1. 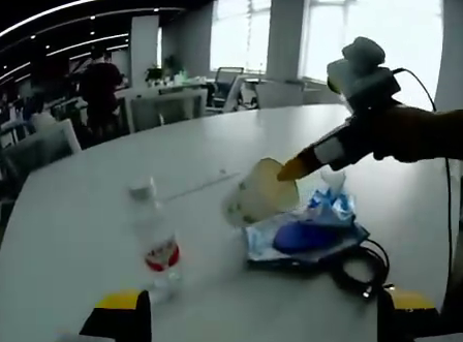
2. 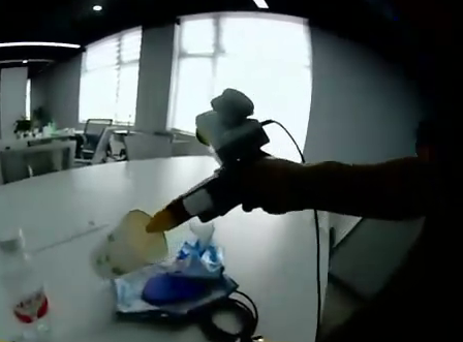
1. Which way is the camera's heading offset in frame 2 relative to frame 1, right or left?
right
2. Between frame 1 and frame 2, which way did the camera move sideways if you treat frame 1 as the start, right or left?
right
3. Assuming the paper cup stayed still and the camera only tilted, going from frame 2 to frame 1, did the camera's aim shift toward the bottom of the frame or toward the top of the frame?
toward the bottom of the frame
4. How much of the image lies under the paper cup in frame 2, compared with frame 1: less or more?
less
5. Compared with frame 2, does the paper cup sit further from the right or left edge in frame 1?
left
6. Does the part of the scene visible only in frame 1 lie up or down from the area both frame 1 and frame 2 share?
down
